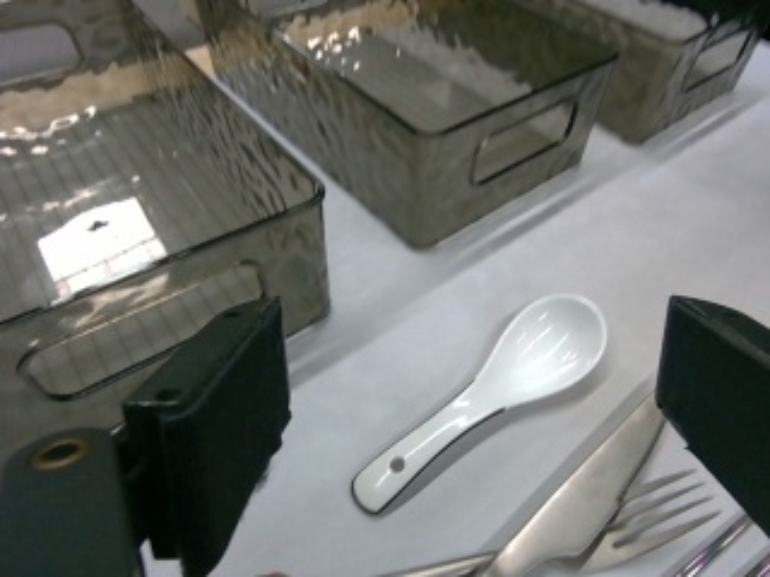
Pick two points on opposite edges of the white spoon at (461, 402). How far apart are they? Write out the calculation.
True size ≈ 12.4 cm
Endpoints: (373, 460), (600, 313)
Apparent size = √((600 − 373)² + (460 − 313)²) = 270 px
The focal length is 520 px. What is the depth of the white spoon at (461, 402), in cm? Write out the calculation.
Distance = focal length × true size / apparent size = 520 × 12.4 / 270 = 23.9 cm
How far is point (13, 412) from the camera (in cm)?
17.5
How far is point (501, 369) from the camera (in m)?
0.243
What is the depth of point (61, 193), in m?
0.305
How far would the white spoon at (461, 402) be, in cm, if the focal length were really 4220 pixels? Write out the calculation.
Distance = focal length × true size / apparent size = 4220 × 12.4 / 270 = 193.8 cm
